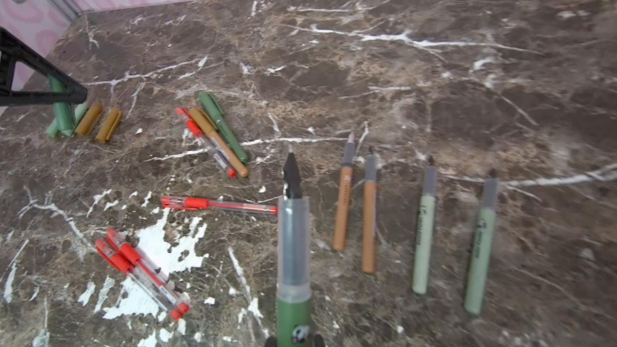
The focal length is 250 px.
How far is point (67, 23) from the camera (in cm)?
64.4
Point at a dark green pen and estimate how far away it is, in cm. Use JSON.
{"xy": [211, 106], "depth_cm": 34.9}
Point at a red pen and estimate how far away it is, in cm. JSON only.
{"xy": [186, 203], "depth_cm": 29.8}
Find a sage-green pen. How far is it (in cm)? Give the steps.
Pixel: (487, 214)
Edge pixels: (471, 313), (494, 170)
Size in the image = sqrt((494 - 471)^2 + (313 - 170)^2) = 145 px
Actual size ≈ 12.5 cm
Depth = focal length * actual size / size in the image = 250 * 12.5 / 145 = 21.6 cm
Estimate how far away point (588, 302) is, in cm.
18.7
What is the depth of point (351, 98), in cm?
31.3
